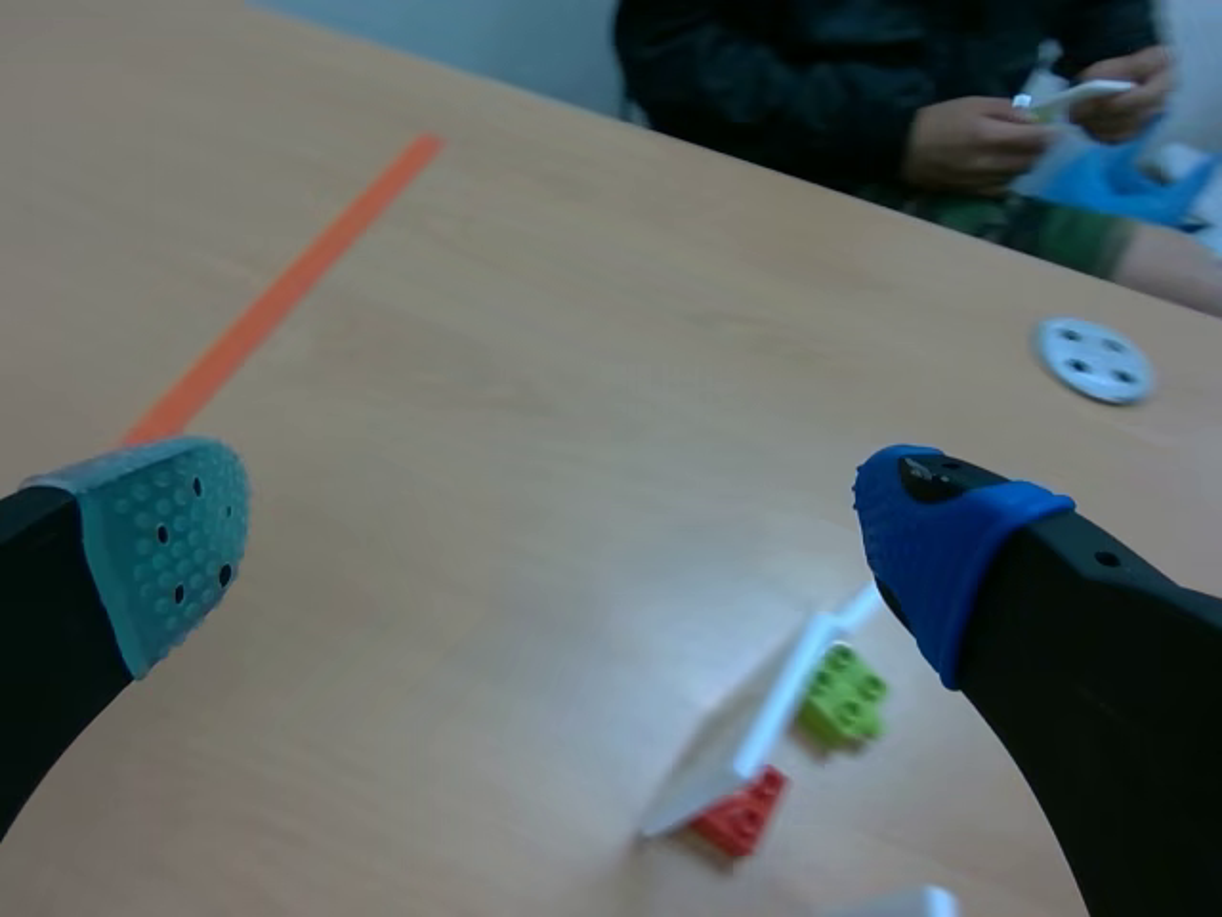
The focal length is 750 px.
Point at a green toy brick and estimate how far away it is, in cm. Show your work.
Location: (841, 692)
Edges: (825, 743), (869, 667)
Span in pixels = √((869 − 825)² + (743 − 667)²) = 88 px
Real span ≈ 3.7 cm
Depth = focal length × real span ÷ span in pixels = 750 × 3.7 ÷ 88 = 31.5 cm
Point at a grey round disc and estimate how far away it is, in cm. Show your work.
Location: (1096, 362)
Edges: (1035, 332), (1149, 389)
Span in pixels = √((1149 − 1035)² + (389 − 332)²) = 127 px
Real span ≈ 7.8 cm
Depth = focal length × real span ÷ span in pixels = 750 × 7.8 ÷ 127 = 46.1 cm
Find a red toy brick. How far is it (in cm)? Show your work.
Location: (739, 812)
Edges: (714, 847), (769, 766)
Span in pixels = √((769 − 714)² + (847 − 766)²) = 98 px
Real span ≈ 3.6 cm
Depth = focal length × real span ÷ span in pixels = 750 × 3.6 ÷ 98 = 27.6 cm
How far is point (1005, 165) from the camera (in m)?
0.672
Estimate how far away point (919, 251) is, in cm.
53.9
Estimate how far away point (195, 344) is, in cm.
38.7
